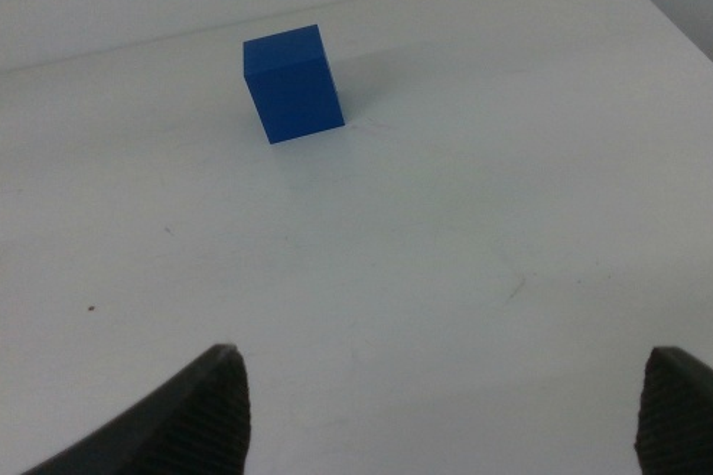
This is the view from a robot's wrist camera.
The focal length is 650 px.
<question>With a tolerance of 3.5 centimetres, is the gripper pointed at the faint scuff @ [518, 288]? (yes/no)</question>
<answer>no</answer>
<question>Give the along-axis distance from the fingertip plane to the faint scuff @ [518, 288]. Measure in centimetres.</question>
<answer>16.7 centimetres</answer>
